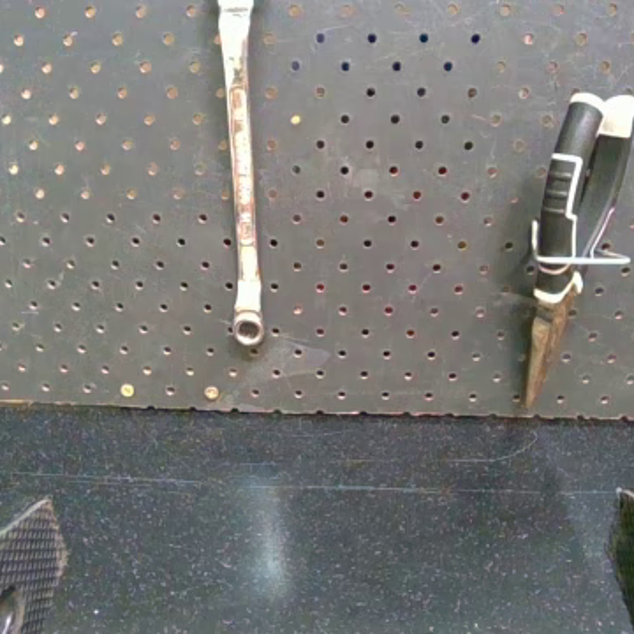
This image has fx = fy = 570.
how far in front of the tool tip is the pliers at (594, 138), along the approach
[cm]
approximately 22.0 centimeters
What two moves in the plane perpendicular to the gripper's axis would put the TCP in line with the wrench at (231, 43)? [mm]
left: 60 millimeters and up: 70 millimeters
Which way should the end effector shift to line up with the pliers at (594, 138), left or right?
right
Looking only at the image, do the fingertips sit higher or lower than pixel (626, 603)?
higher
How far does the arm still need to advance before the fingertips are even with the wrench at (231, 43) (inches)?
approximately 9.2 inches
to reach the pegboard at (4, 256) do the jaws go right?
nope
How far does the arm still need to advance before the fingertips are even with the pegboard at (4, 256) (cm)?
approximately 22.9 centimeters
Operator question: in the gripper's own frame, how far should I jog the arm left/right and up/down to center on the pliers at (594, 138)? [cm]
right: 11.6 centimeters and up: 3.0 centimeters
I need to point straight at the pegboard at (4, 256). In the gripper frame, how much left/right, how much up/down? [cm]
left: 20.1 centimeters and down: 4.1 centimeters
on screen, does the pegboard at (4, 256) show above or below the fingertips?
above
